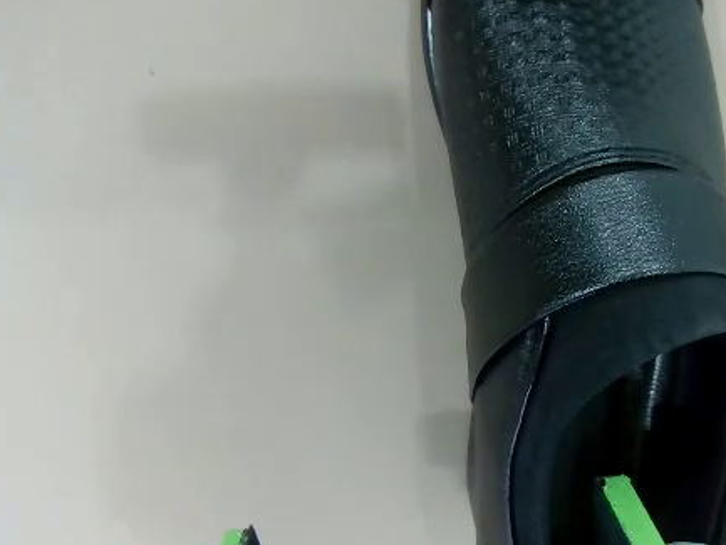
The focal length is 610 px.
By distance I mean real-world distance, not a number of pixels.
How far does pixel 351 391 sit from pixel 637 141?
0.13 meters

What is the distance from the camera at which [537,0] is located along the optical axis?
0.13m

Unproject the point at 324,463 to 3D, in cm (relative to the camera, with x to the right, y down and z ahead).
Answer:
(-1.4, 6.8, 21.1)

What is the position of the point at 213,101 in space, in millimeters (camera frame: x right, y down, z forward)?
(-46, -53, 179)

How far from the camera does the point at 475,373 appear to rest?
13.5 centimetres

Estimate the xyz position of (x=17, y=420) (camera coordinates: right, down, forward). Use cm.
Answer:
(-13.1, 5.3, 20.0)

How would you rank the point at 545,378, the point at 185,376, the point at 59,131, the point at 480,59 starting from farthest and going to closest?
1. the point at 185,376
2. the point at 59,131
3. the point at 480,59
4. the point at 545,378

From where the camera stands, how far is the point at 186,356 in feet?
0.65

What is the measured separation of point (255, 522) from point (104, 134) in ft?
0.49

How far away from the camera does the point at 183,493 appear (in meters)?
0.21

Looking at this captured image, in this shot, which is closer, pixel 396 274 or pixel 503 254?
pixel 503 254

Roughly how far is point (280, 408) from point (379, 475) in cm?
4.5

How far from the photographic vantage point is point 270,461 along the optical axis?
0.687ft

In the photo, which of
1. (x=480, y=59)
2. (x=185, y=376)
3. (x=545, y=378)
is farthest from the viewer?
(x=185, y=376)

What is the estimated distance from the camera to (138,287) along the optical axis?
0.628 feet

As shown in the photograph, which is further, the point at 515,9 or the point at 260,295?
the point at 260,295

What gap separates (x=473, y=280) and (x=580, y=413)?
4.0cm

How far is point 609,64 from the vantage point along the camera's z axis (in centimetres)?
12.6

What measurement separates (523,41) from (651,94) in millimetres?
32

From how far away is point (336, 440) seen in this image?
0.685 feet

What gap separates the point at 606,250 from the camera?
0.365 ft

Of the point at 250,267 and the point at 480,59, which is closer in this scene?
the point at 480,59

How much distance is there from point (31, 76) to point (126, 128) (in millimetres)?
40
